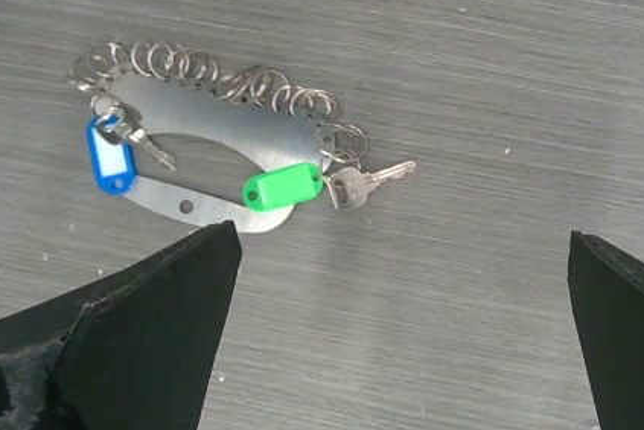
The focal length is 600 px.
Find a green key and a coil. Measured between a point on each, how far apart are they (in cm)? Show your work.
Green key: pixel (294, 183), depth ≈ 34.0 cm
Coil: pixel (169, 61), depth ≈ 35.9 cm
Gap in the image plane ≈ 10.8 cm
Depth gap = 35.9 - 34.0 = 1.9 cm
Total distance = √(gap in the image plane² + depth gap²) = √(10.8² + 1.9²) = 11.0 cm
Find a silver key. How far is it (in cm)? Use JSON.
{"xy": [349, 186], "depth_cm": 34.8}
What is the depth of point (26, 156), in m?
0.353
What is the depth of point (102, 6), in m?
0.364
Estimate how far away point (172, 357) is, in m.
0.112
